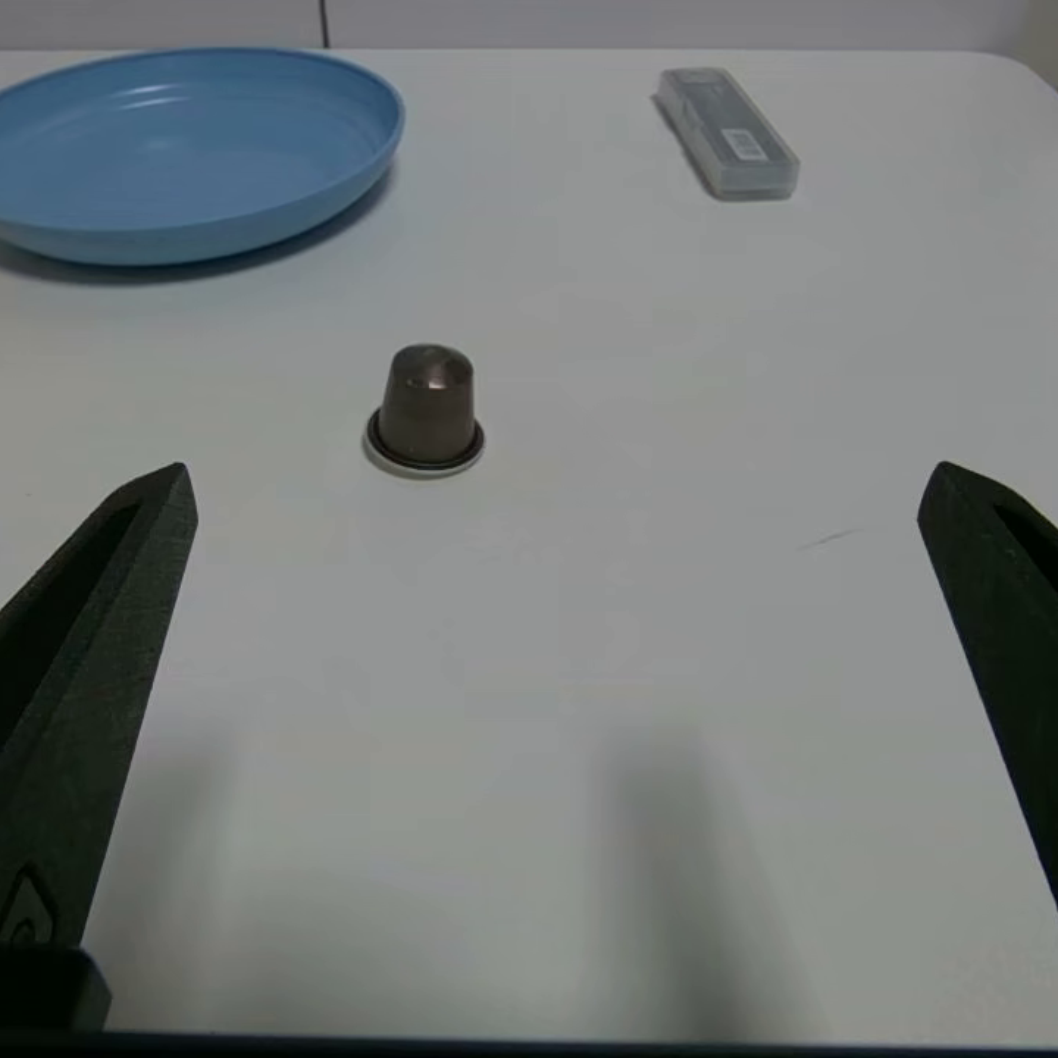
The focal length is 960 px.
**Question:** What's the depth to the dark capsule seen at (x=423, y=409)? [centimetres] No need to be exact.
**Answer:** 27 cm

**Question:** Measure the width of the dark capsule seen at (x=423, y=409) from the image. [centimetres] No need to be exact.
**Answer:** 3 cm

